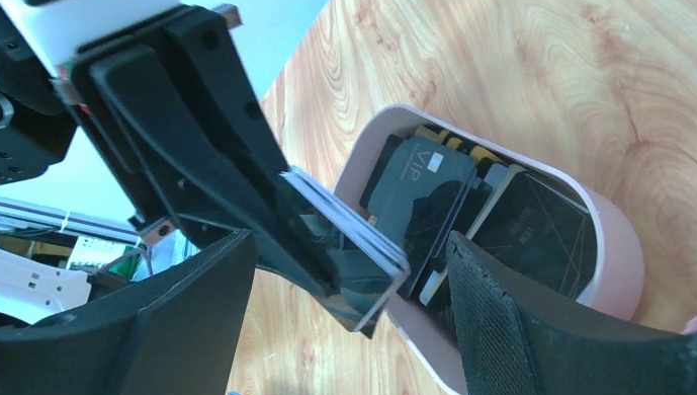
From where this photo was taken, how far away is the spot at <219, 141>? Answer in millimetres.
183
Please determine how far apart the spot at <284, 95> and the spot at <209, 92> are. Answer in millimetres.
410
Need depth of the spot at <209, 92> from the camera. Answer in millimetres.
173
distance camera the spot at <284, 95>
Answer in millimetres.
572
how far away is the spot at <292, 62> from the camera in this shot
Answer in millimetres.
585
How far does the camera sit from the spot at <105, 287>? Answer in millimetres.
571
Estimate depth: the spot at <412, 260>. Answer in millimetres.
247
